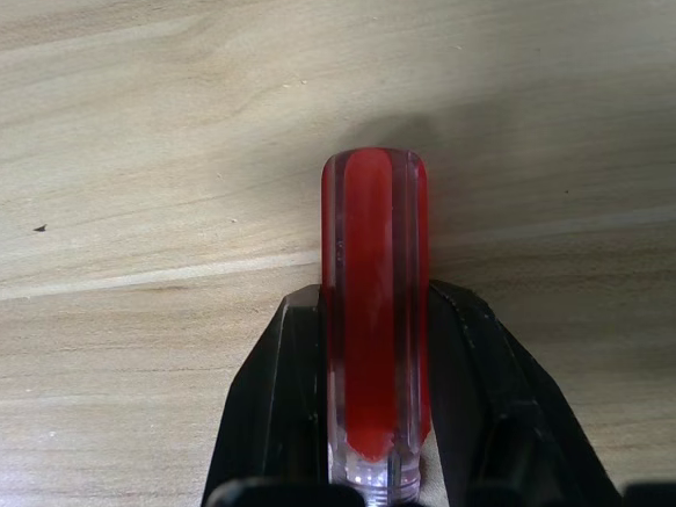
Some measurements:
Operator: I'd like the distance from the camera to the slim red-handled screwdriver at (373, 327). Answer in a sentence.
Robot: The depth of the slim red-handled screwdriver at (373, 327) is 0.092 meters.
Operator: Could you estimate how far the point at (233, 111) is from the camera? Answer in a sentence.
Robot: The distance from the camera to the point at (233, 111) comes out to 0.120 meters.
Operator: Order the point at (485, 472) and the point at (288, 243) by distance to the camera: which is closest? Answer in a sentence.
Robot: Measured from the camera, the closer of the point at (485, 472) and the point at (288, 243) is the point at (485, 472).
